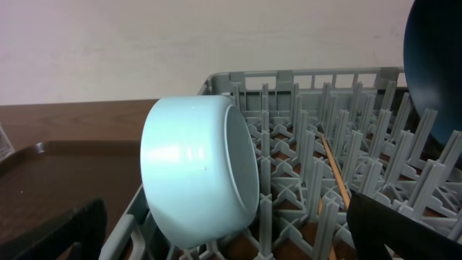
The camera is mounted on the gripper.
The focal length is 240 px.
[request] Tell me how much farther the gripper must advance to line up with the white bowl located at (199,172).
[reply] 40 mm
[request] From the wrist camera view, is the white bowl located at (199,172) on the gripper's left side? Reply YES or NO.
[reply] YES
